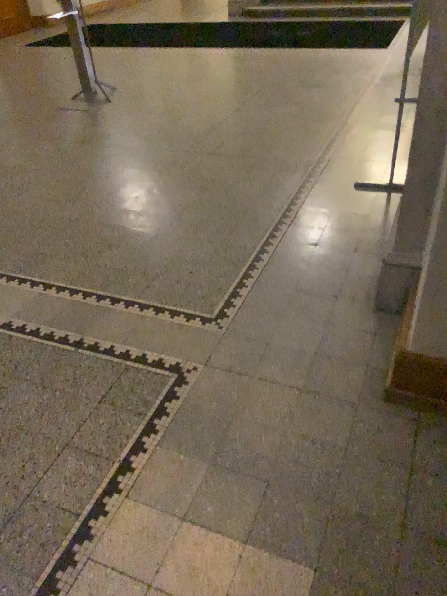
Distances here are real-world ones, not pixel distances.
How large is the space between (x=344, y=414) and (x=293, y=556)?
536 millimetres

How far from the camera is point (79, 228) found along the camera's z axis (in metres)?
2.99

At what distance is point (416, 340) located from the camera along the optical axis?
1707mm

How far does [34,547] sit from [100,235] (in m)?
1.83

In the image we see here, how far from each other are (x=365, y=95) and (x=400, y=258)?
3.28m

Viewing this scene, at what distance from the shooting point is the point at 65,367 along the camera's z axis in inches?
79.9

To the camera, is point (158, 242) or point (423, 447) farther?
point (158, 242)

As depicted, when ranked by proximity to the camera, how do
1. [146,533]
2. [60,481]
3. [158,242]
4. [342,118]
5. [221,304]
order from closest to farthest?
[146,533] < [60,481] < [221,304] < [158,242] < [342,118]

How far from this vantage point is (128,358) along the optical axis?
205cm

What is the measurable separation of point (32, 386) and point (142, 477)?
0.66 m

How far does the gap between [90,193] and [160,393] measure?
77.5 inches

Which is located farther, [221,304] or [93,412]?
[221,304]

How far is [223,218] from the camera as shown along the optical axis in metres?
2.95

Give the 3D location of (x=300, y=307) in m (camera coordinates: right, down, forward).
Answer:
(0.35, 0.07, 2.22)

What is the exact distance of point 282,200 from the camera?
309 cm

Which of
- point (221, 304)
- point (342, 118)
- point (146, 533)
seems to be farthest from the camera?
point (342, 118)

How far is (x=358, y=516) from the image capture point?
1425 mm

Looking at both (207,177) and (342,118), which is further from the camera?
(342,118)

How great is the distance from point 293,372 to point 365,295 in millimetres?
591

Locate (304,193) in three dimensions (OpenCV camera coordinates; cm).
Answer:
(53, -63, 315)

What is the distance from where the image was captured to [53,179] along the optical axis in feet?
12.0

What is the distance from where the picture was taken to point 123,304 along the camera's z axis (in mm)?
2334

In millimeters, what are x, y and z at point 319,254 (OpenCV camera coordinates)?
(502, -197, 2562)
